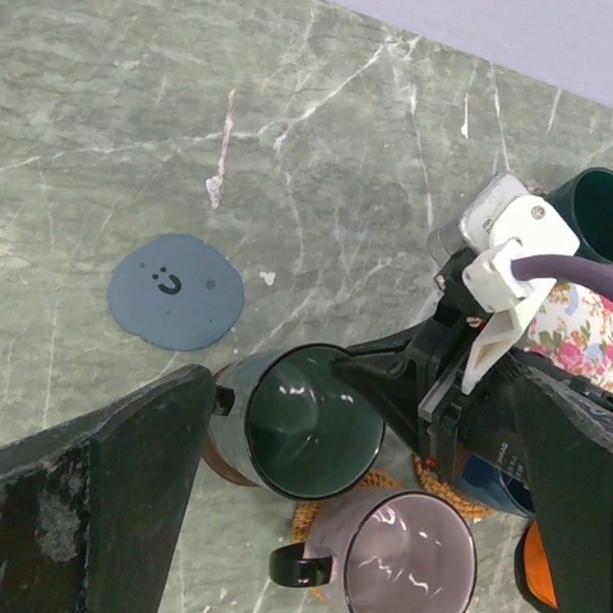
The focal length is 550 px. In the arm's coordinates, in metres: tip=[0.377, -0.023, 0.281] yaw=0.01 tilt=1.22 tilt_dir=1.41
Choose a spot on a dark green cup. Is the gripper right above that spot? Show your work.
Dark green cup: at (595, 201)
Going straight down, the gripper lands at: (239, 422)
Gap right in the image ~ 0.313 m
Gap up in the image ~ 0.219 m
Image right, in the arm's axes = (cos(yaw), sin(yaw)) = (cos(0.01), sin(0.01)) = (1.000, 0.010)
Image up, in the arm's axes = (-sin(yaw), cos(yaw)) = (-0.010, 1.000)
Move = gap right * image right + gap up * image up = 0.313 * (1.000, 0.010) + 0.219 * (-0.010, 1.000) = (0.311, 0.222) m
New position = tip + move = (0.377, -0.023) + (0.311, 0.222) = (0.688, 0.199) m
Distance to move = sqrt(0.311**2 + 0.222**2) = 0.382 m
Lined up (within 0.02 m)? 0.382 >= 0.02, so no
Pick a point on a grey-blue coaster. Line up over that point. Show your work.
Grey-blue coaster: at (174, 286)
Going straight down, the gripper lands at: (239, 422)
Gap right in the image ~ -0.034 m
Gap up in the image ~ 0.100 m
Image right, in the arm's axes = (cos(yaw), sin(yaw)) = (cos(0.01), sin(0.01)) = (1.000, 0.010)
Image up, in the arm's axes = (-sin(yaw), cos(yaw)) = (-0.010, 1.000)
Move = gap right * image right + gap up * image up = -0.034 * (1.000, 0.010) + 0.100 * (-0.010, 1.000) = (-0.035, 0.100) m
New position = tip + move = (0.377, -0.023) + (-0.035, 0.100) = (0.342, 0.077) m
Distance to move = sqrt((-0.035)**2 + 0.100**2) = 0.106 m
Lined up before the move (within 0.02 m)? 0.106 >= 0.02, so no
